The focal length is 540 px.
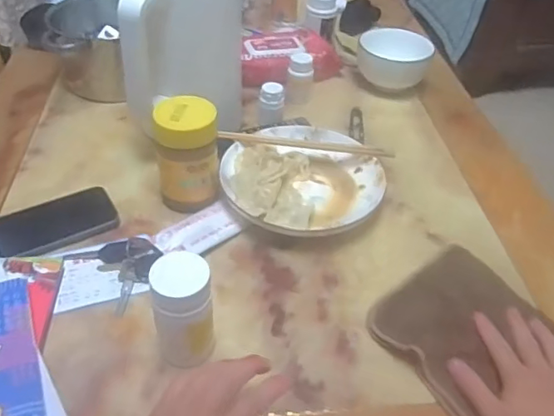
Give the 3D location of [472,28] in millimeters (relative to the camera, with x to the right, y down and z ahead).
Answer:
(627, -573, 1711)

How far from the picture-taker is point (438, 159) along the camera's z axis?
2.507 ft

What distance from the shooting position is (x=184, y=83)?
26.59 inches

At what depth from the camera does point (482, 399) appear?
464mm

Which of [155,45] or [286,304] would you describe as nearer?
[286,304]

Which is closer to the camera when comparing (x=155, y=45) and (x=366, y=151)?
(x=155, y=45)

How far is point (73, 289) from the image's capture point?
21.92 inches

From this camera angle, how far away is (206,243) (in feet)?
1.973

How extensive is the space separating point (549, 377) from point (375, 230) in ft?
0.785

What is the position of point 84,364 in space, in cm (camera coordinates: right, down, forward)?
(-17.6, 14.4, 49.2)

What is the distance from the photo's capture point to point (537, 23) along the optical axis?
1.719m

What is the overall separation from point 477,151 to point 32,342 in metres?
0.622

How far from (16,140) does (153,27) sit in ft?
0.950

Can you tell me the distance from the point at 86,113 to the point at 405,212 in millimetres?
489

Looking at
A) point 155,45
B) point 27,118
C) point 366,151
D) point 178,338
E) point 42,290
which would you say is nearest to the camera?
point 178,338

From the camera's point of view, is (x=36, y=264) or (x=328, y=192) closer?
(x=36, y=264)

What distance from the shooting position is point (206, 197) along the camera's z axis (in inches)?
25.17

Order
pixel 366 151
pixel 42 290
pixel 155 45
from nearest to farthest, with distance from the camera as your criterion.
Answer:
pixel 42 290, pixel 155 45, pixel 366 151

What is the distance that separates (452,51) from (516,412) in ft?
5.112

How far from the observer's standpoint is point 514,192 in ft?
2.299

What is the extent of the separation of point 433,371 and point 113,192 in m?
0.425

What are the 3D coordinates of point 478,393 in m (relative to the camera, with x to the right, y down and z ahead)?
(0.175, 0.161, 0.468)

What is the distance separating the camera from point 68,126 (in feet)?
2.575
